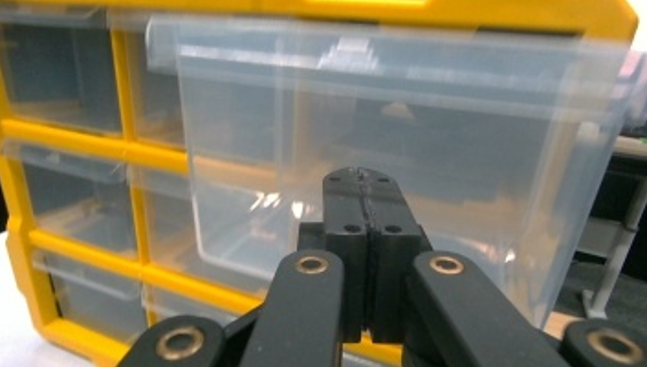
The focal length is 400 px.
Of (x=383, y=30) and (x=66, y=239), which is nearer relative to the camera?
(x=383, y=30)

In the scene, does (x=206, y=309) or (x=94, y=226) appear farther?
(x=94, y=226)

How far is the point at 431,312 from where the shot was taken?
2.61 inches

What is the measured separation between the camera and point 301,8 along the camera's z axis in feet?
0.600

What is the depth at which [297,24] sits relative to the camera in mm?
191

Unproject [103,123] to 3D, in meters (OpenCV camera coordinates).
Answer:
(-0.150, -0.041, 0.273)

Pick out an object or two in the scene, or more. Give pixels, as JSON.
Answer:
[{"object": "see-through drawer", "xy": [448, 138]}]

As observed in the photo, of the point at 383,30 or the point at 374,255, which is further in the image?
the point at 383,30

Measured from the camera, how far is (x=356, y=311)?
8.5 cm

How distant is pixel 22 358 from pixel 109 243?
16.4 centimetres

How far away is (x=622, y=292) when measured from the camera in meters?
1.650

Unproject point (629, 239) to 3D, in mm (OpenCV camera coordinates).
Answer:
(1053, 193, 1355)

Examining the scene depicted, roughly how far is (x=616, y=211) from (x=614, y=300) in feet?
1.557

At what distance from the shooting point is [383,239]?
8.2cm

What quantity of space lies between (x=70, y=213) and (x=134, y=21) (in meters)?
0.176

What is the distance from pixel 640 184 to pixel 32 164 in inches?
62.93

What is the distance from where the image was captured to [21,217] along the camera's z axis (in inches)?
12.84

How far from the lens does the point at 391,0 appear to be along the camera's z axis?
0.561 ft
